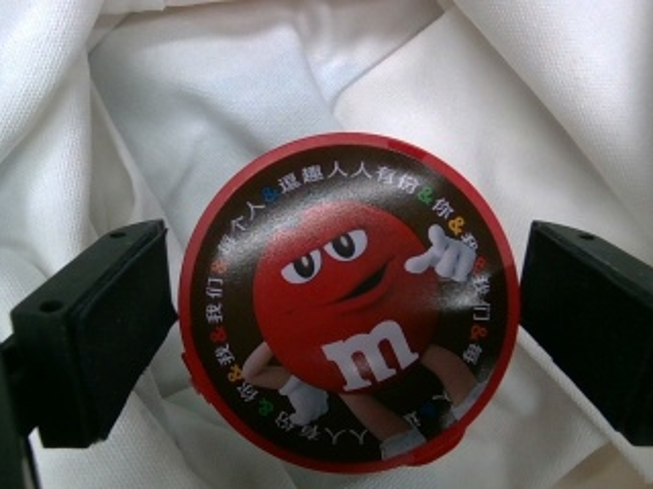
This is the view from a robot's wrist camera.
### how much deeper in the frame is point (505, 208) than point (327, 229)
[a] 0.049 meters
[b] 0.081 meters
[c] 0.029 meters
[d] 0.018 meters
b

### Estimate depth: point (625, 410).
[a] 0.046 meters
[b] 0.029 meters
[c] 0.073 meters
c

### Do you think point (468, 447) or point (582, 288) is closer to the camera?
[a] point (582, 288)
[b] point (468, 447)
a

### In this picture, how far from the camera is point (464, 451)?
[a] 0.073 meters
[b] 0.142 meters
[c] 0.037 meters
b

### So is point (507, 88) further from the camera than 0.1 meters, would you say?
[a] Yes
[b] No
a

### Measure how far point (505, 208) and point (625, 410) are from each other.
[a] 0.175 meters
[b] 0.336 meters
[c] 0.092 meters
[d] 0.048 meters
c

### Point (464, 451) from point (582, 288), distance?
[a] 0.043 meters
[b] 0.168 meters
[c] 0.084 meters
c

